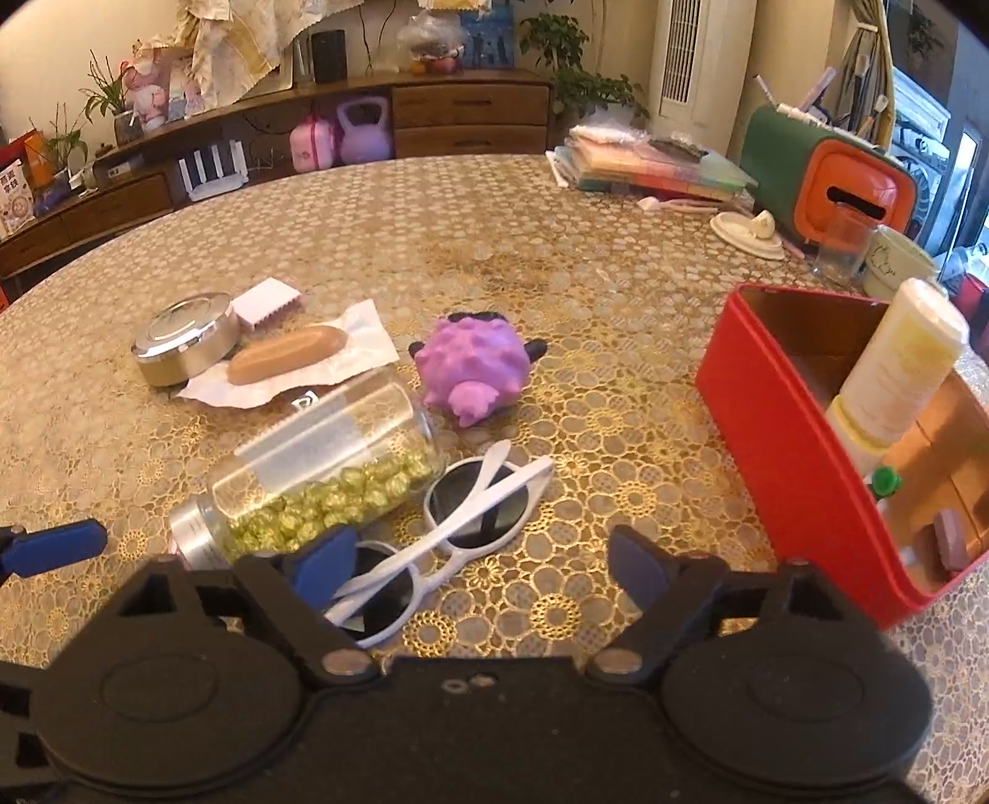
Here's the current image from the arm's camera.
Seen from the camera, does reaching the purple toy from its right put the hand between the bottle at (870, 411) and the purple toy?
yes
Measuring x from the photo's centre, increasing to the left, is the red box at (811, 350)'s horizontal error negative or positive?
negative
In a frame centered on the purple toy with image x pointing right, is the x coordinate of the bottle at (870, 411) positive or negative?
positive
If x were measured rightward from the left edge, which of the red box at (811, 350) and the image centre would have the higher x, the object or the centre?
the object
